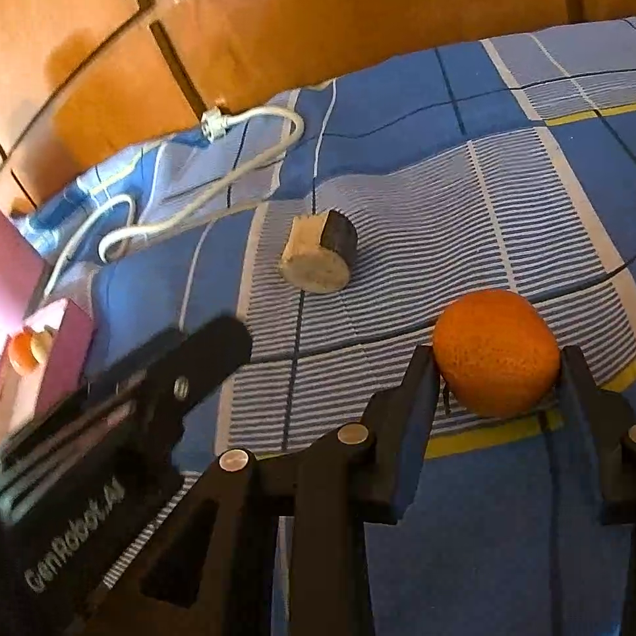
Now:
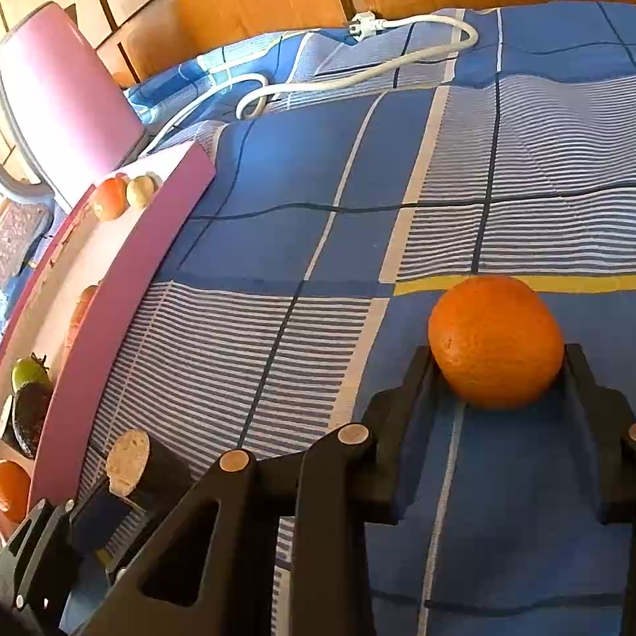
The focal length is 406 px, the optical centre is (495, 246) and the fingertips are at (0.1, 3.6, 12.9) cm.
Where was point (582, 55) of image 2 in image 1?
[407, 129]
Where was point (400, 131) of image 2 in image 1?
[223, 270]
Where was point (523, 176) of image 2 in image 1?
[328, 318]
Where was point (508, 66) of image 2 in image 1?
[326, 164]
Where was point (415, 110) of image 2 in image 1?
[237, 240]
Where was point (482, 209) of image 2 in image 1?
[291, 367]
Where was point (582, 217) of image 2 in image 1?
[378, 374]
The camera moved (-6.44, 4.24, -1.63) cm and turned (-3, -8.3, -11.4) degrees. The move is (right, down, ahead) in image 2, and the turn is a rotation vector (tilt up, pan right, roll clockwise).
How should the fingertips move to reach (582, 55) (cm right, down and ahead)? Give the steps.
In image 1: (407, 129)
Lens distortion: too large to triangulate
Depth by eye ≈ 25.7 cm
Right of the camera ≈ 6.1 cm
Down from the camera ≈ -13.4 cm
From the fingertips = (right, down, depth) - fingertips = (6.1, -13.4, 25.7) - (0.1, 3.6, 12.9) = (6.0, -17.0, 12.8) cm
Between the fingers? no
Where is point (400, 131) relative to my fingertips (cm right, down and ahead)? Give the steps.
In image 1: (223, 270)
Lens distortion: too large to triangulate
Depth by eye ≈ 22.2 cm
Right of the camera ≈ -5.5 cm
Down from the camera ≈ -6.6 cm
From the fingertips = (right, down, depth) - fingertips = (-5.5, -6.6, 22.2) - (0.1, 3.6, 12.9) = (-5.6, -10.2, 9.3) cm
Between the fingers? no
